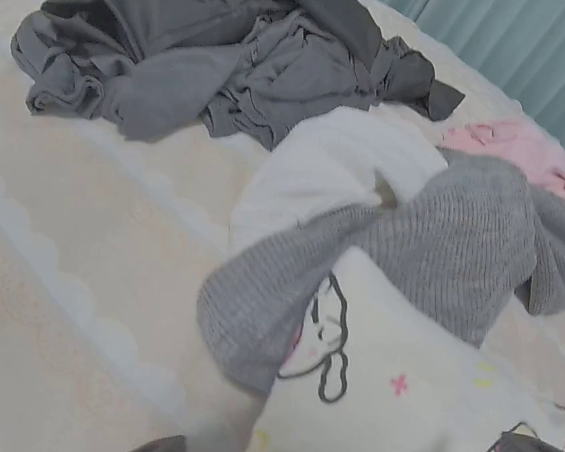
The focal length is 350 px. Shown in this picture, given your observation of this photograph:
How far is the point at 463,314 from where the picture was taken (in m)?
0.139

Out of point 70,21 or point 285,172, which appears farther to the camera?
point 70,21

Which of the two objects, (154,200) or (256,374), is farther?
(154,200)

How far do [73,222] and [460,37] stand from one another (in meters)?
1.351

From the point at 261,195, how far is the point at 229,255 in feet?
0.121

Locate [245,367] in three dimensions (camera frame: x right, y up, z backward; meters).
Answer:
(-0.014, -0.050, -0.118)

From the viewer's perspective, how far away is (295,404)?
0.105m

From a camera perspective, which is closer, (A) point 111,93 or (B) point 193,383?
(B) point 193,383

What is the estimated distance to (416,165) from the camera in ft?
0.673

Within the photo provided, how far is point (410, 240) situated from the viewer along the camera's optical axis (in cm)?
12.7

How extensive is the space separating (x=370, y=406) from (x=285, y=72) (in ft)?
0.881

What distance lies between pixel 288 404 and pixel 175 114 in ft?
0.648

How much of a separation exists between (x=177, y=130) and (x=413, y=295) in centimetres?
19.7

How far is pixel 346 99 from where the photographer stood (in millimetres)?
338

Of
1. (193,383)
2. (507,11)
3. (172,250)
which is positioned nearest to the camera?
(193,383)

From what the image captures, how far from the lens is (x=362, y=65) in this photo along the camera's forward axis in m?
0.335

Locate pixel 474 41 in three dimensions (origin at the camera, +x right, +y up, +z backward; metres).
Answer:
(0.658, 0.688, -1.062)

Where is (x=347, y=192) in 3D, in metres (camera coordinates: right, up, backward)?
(0.032, 0.017, -0.171)

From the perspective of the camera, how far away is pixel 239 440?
130 millimetres

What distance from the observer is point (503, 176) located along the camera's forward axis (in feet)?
0.534

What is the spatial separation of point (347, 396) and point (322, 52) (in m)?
0.294

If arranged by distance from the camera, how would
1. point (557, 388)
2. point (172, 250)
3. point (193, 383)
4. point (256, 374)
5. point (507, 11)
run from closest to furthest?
point (256, 374) → point (193, 383) → point (172, 250) → point (557, 388) → point (507, 11)

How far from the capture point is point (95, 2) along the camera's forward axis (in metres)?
0.215
